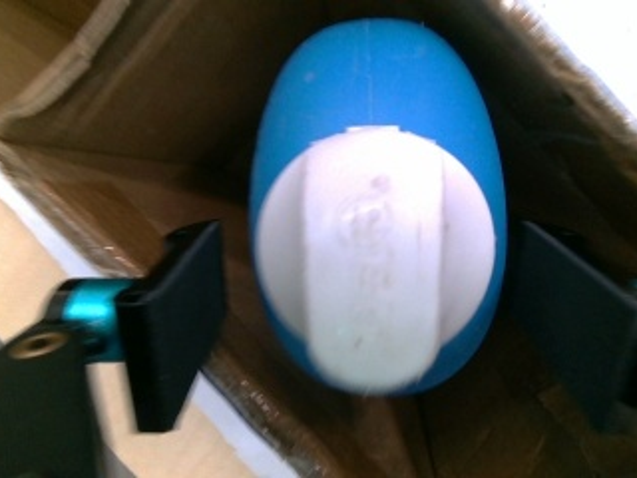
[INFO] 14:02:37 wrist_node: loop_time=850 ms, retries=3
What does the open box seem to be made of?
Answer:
Brown cardboard
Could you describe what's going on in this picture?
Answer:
The camera looks down into an open box holding a rounded object with a pale flip-top style cap. Dark gripper fingers reach in from the left and right, on either side of the object. A light tan surface is visible outside the box at the lower left.
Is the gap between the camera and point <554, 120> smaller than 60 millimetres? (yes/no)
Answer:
no
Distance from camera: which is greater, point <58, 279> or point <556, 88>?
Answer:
point <58, 279>
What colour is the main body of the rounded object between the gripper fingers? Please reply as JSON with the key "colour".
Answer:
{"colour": "blue"}
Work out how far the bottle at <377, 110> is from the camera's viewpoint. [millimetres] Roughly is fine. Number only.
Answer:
90
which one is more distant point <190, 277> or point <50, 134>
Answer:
point <50, 134>
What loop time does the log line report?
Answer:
850 ms
